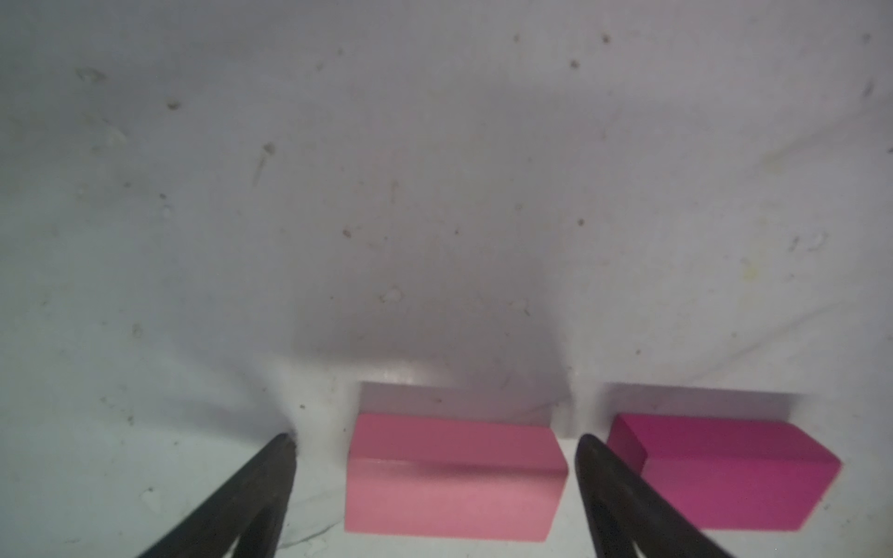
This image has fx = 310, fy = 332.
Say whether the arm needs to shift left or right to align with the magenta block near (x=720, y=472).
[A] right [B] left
A
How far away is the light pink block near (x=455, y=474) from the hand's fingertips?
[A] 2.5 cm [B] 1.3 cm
B
